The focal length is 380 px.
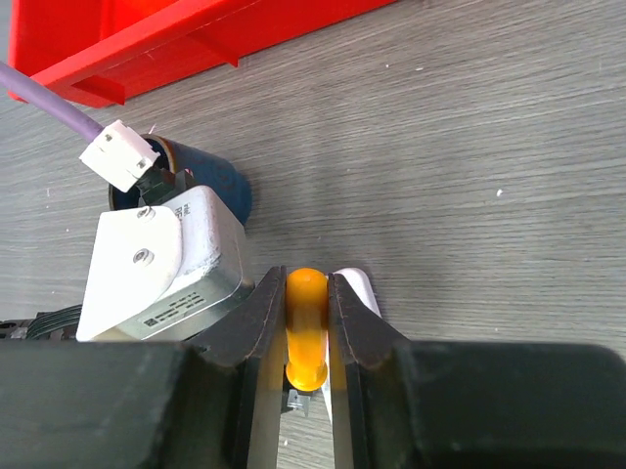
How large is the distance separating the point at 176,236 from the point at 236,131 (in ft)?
0.68

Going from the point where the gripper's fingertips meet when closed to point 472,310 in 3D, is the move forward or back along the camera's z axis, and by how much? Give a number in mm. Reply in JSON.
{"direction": "forward", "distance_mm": 58}

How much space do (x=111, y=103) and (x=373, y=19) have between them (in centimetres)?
27.7

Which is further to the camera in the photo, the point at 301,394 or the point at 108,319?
the point at 301,394

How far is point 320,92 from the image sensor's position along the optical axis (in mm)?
267

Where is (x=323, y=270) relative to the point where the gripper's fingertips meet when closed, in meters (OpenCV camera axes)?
(0.009, 0.006, 0.106)

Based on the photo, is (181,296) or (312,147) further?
(312,147)

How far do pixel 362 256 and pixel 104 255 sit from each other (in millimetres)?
156

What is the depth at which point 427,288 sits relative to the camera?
220mm

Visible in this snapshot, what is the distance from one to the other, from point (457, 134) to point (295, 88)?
0.12 metres

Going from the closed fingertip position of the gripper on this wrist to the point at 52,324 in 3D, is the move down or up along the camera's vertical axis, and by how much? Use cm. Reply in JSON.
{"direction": "down", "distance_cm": 2.1}

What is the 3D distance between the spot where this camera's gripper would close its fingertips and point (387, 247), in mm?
98

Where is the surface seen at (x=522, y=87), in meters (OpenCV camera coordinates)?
(0.112, -0.079, 0.203)

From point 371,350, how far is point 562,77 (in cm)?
19.6

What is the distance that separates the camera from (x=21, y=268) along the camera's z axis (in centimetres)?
46.6

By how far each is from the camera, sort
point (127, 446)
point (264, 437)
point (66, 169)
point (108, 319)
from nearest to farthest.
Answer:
point (127, 446) → point (264, 437) → point (108, 319) → point (66, 169)

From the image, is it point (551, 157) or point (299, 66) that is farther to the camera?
point (299, 66)

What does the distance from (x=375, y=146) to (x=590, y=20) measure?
0.12 m

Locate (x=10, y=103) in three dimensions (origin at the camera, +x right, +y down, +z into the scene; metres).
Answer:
(-0.414, -0.179, 0.516)

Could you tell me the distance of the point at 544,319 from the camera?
0.19 meters

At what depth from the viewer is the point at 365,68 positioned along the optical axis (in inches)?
9.88

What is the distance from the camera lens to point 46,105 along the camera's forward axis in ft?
0.41

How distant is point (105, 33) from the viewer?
40.3 centimetres

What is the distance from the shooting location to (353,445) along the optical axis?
0.06 meters

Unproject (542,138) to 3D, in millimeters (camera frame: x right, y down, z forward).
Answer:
(118, -50, 197)

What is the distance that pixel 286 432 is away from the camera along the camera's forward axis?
0.855 ft

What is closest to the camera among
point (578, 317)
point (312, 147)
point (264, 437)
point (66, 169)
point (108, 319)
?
point (264, 437)
